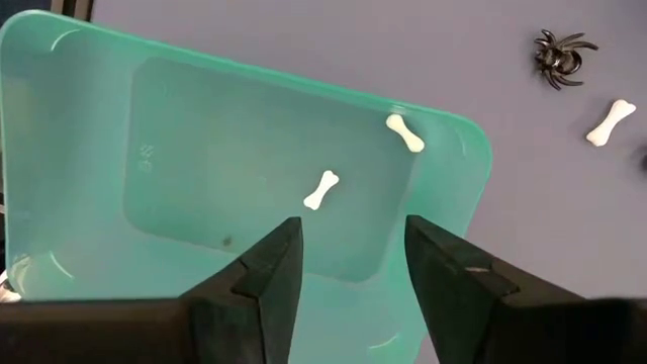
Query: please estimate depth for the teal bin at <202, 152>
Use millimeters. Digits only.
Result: 195
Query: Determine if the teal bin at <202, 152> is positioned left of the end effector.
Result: yes
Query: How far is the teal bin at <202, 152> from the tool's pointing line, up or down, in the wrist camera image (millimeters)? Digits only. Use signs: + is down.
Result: -4
